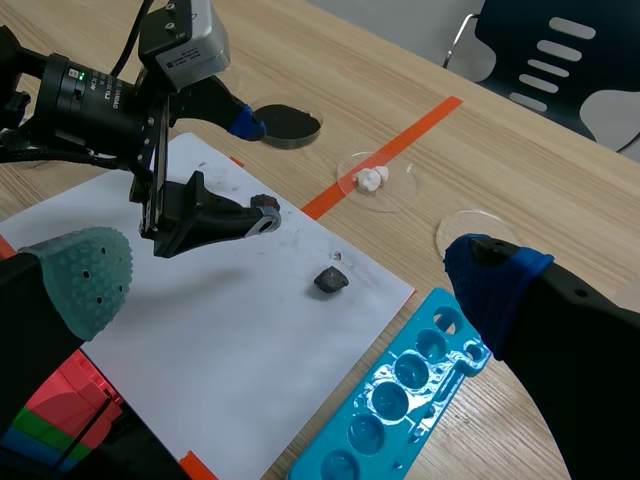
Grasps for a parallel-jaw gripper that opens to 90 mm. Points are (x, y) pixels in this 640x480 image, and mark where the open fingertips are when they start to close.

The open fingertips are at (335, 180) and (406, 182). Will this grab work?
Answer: Yes

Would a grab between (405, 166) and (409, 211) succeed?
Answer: No

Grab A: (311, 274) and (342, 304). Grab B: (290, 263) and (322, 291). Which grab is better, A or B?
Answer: A

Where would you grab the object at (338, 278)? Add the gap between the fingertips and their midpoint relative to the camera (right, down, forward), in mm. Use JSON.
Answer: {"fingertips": [[302, 277], [358, 292]], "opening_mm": 49, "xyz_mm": [4, 40, 333]}

